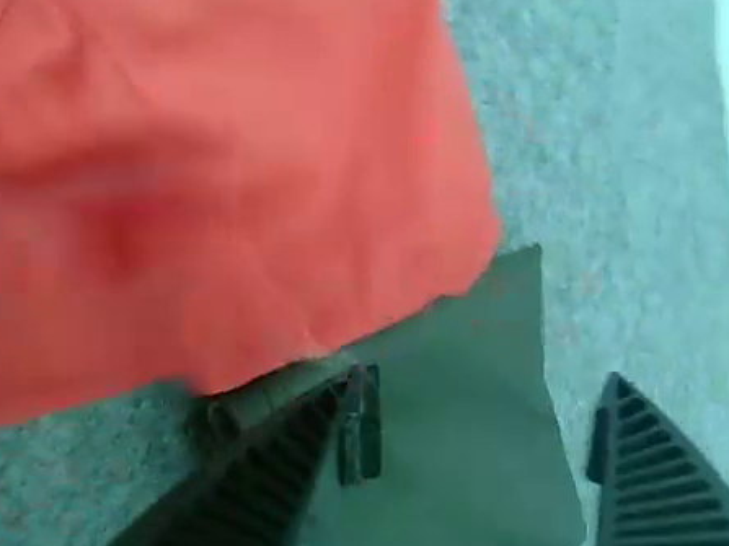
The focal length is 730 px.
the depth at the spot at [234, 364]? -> 0.215 metres.
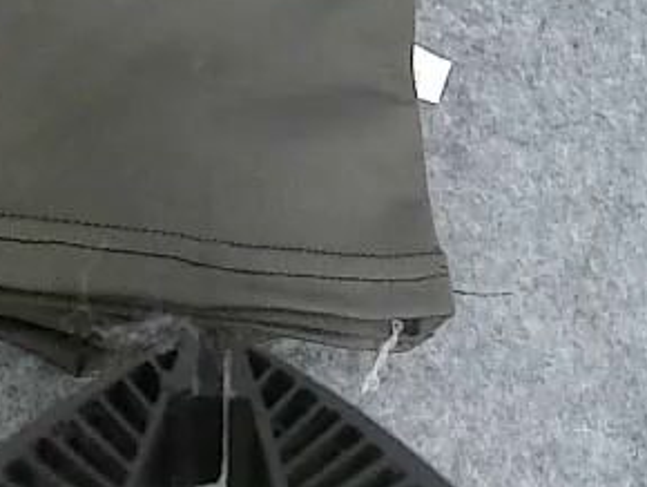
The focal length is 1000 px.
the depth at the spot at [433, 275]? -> 0.260 metres.
